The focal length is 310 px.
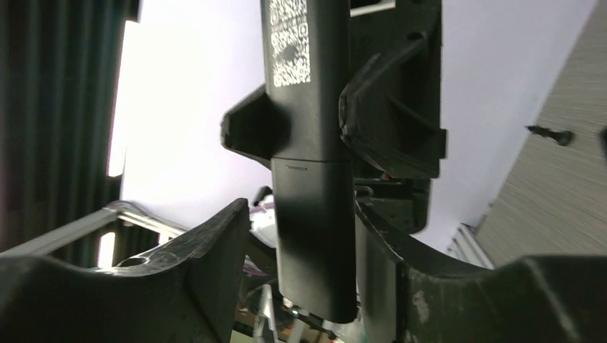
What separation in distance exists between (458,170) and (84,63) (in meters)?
2.577

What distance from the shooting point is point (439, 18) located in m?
0.158

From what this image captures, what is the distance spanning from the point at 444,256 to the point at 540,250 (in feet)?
1.698

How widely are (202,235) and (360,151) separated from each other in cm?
5.8

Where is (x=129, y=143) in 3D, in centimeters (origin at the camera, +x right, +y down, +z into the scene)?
(-50.6, -8.3, 88.3)

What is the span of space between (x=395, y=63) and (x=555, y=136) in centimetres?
52.0

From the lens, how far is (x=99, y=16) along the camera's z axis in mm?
2221

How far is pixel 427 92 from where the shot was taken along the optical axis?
15.5 cm

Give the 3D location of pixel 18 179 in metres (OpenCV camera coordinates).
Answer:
(-1.903, 0.047, 2.037)

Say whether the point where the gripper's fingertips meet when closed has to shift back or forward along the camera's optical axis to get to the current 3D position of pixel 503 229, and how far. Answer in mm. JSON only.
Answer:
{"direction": "forward", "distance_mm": 439}

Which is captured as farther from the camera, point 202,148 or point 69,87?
point 69,87

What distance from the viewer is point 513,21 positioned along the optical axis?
0.633 meters

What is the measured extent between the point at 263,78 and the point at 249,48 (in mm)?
79

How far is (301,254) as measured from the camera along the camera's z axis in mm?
123

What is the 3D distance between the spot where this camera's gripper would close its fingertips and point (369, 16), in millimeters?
124

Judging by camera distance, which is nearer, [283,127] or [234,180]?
[283,127]

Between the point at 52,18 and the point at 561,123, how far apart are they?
2.685 meters

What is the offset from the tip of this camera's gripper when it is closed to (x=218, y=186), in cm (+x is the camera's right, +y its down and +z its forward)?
(-23.8, 2.1, 71.2)

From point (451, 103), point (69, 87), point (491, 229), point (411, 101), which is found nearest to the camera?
point (411, 101)

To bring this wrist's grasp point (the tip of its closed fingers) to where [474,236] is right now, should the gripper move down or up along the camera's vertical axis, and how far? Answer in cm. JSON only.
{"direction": "down", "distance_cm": 12.8}

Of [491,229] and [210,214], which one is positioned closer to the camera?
[491,229]

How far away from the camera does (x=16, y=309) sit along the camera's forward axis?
0.034m

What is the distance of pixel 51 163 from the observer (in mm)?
2184

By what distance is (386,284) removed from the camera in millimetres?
86

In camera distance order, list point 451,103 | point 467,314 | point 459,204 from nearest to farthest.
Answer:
point 467,314 → point 451,103 → point 459,204

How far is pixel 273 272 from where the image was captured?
486mm

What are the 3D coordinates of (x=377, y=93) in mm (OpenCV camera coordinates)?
(26, -29, 113)
